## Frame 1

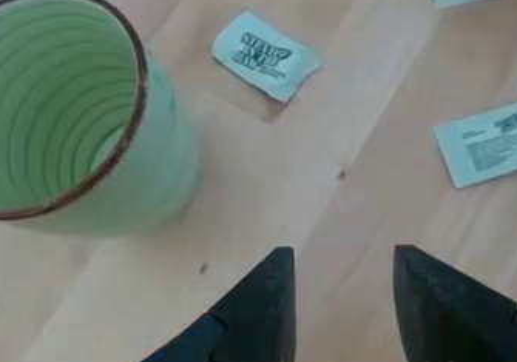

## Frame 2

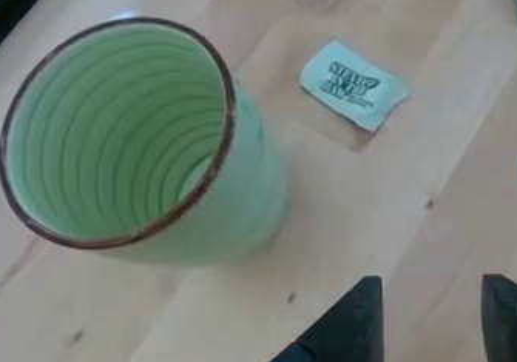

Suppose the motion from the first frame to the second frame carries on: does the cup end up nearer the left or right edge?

Right

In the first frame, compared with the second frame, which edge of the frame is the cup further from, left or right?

Right

